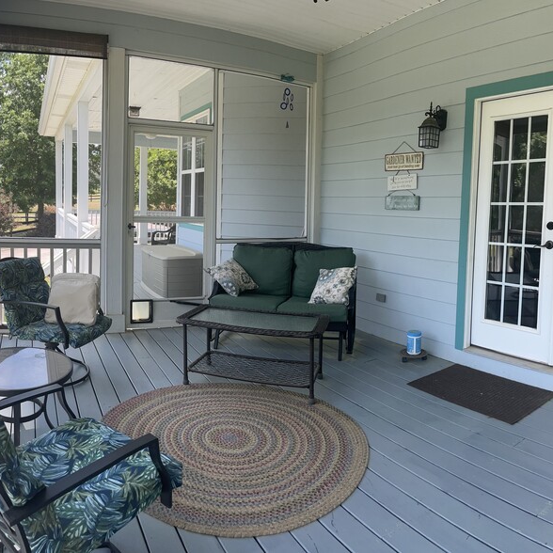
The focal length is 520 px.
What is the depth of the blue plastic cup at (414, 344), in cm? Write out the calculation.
Edges: (414, 330), (413, 355)
Physical size ≈ 21.0 cm
Size in the image = sqrt((414 - 413)^2 + (355 - 330)^2) = 25 px
Depth = focal length * physical size / size in the image = 520 * 21.0 / 25 = 436.8 cm
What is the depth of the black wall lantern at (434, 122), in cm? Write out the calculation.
Edges: (440, 106), (423, 148)
Physical size ≈ 38.1 cm
Size in the image = sqrt((440 - 423)^2 + (148 - 106)^2) = 45 px
Depth = focal length * physical size / size in the image = 520 * 38.1 / 45 = 440.3 cm
